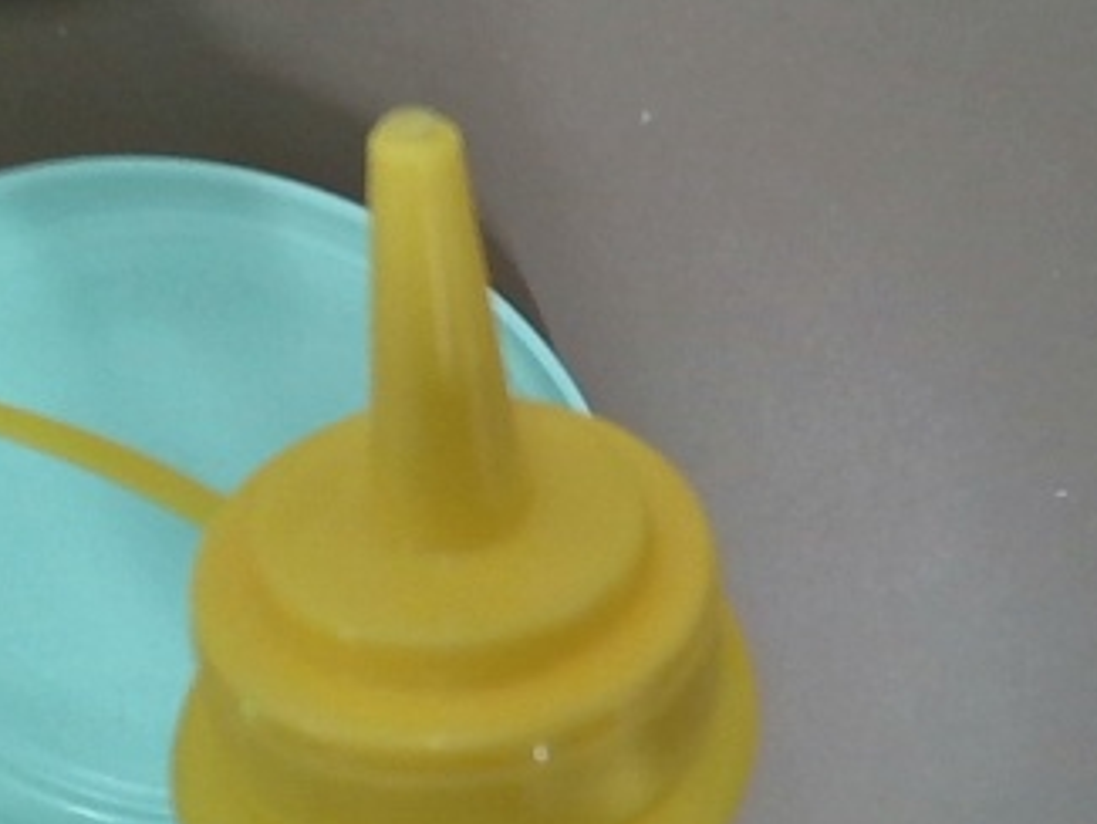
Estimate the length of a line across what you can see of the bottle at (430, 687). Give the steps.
Physical size ≈ 4.4 cm
Opposite edges: (193, 588), (735, 815)
Apparent size = √((735 - 193)² + (815 - 588)²) = 588 px
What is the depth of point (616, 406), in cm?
31.4
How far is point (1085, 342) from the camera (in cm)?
32.0
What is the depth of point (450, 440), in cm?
9.0
